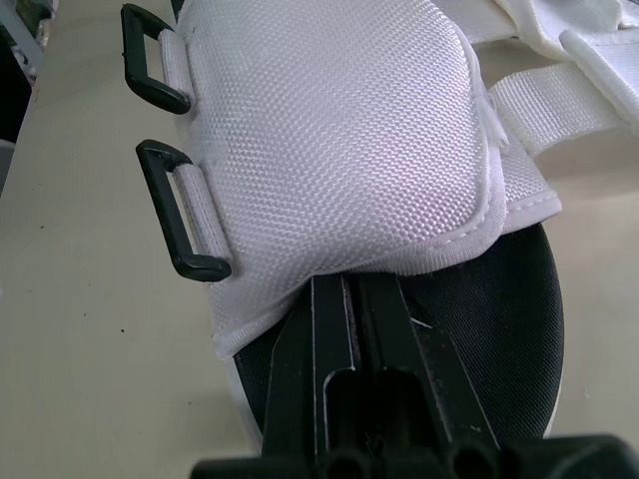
How far is the spot at (443, 196) from the spot at (520, 403) (centimetres)? Roughly is fine. Tell me briefly.
~5 cm
Can you tell me whether the spot at (379, 348) or the spot at (443, 196) is closer to the camera? Tell me briefly.
The closer one is the spot at (379, 348).
In this picture, how far from the camera is the spot at (353, 111) (centimetres)? Roughly is fine. Tell me briefly.
Looks like 9 cm.
Based on this photo, what's the distance between the spot at (186, 144) and the spot at (488, 281) (centimetres)? Roughly is fine. Tell me briefly.
About 9 cm apart.
I'd like to know the distance between the spot at (434, 115) and the spot at (379, 348). Answer in centimetres. Roughly is fine. Tell me briefly.
I get 6 cm.
Please tell me the depth of the spot at (186, 144) as seen from the camera. Answer in centimetres. Roughly is fine. Tell me briefly.
Somewhere near 10 cm.
